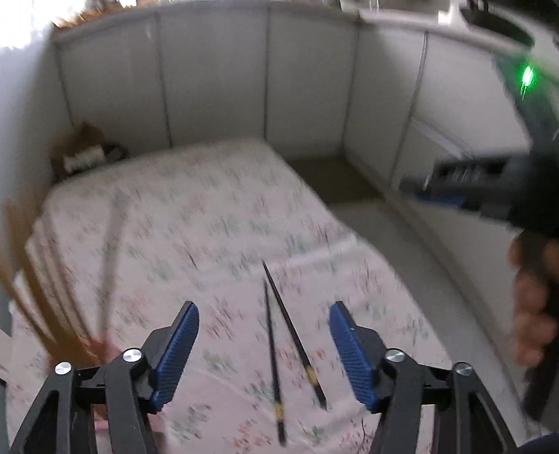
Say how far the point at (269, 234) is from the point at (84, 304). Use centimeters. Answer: The point at (84, 304) lies at a distance from the point at (269, 234) of about 29.8 centimeters.
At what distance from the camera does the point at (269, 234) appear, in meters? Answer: The depth of the point at (269, 234) is 0.387 meters.
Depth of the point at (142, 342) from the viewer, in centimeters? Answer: Looking through the camera, the point at (142, 342) is about 24.0 centimeters away.
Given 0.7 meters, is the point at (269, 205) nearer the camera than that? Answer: yes
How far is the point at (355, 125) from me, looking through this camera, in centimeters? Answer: The z-distance from the camera to the point at (355, 125) is 105.9 centimeters.
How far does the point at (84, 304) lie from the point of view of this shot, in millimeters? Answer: The depth of the point at (84, 304) is 259 millimeters.
